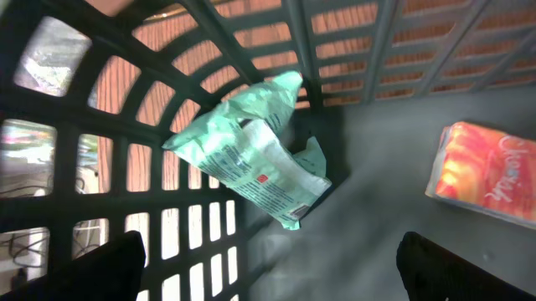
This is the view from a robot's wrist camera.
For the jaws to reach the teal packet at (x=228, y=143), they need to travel 21 millimetres left, 13 millimetres up and 59 millimetres forward.
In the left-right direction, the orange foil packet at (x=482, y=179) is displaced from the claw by 132 millimetres right.
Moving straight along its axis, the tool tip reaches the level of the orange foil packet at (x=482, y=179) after 71 millimetres.
